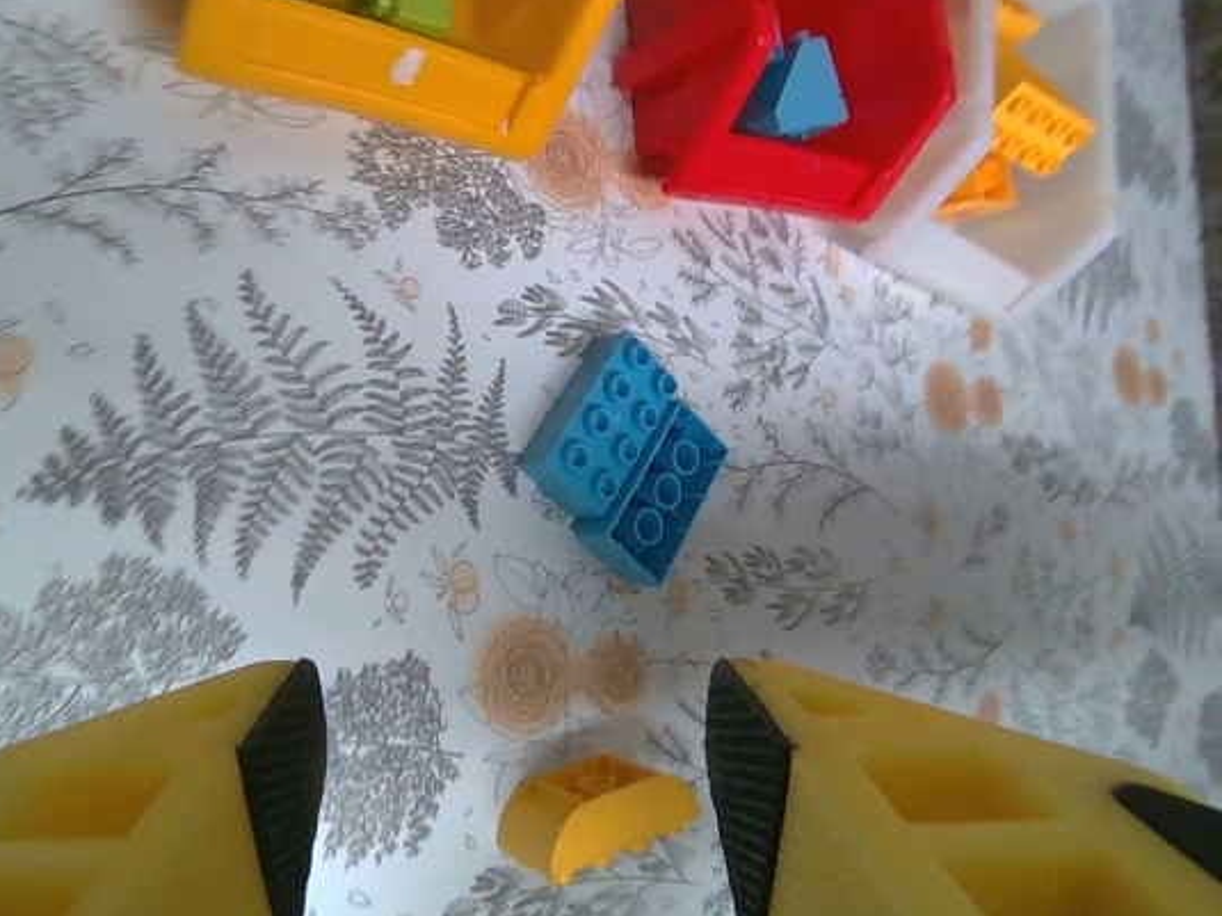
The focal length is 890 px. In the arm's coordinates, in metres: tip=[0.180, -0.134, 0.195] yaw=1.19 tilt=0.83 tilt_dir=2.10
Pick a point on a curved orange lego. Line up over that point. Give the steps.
Curved orange lego: at (592, 816)
Going straight down, the gripper lands at: (144, 596)
Offset right in the picture ≈ 0.132 m
Offset up in the picture ≈ -0.074 m
Picture right, in the arm's axes = (cos(yaw), sin(yaw)) = (cos(1.19), sin(1.19)) = (0.372, 0.928)
Picture up, in the arm's axes = (-sin(yaw), cos(yaw)) = (-0.928, 0.372)
Move = offset right × picture right + offset up × picture up = 0.132 × (0.372, 0.928) + (-0.074) × (-0.928, 0.372) = (0.118, 0.095) m
Goal = tip + move = (0.180, -0.134) + (0.118, 0.095) = (0.298, -0.039) m
Distance to move = √(0.118² + 0.095²) = 0.151 m
Already lined up (within 0.02 m)? 0.151 ≥ 0.02, so no
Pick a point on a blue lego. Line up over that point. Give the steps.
Blue lego: at (624, 455)
Going straight down, the gripper lands at: (144, 596)
Offset right in the picture ≈ 0.160 m
Offset up in the picture ≈ 0.042 m
Picture right, in the arm's axes = (cos(yaw), sin(yaw)) = (cos(1.19), sin(1.19)) = (0.372, 0.928)
Picture up, in the arm's axes = (-sin(yaw), cos(yaw)) = (-0.928, 0.372)
Move = offset right × picture right + offset up × picture up = 0.160 × (0.372, 0.928) + 0.042 × (-0.928, 0.372) = (0.021, 0.164) m
Goal = tip + move = (0.180, -0.134) + (0.021, 0.164) = (0.201, 0.030) m
Distance to move = √(0.021² + 0.164²) = 0.165 m
Already lined up (within 0.02 m)? 0.165 ≥ 0.02, so no
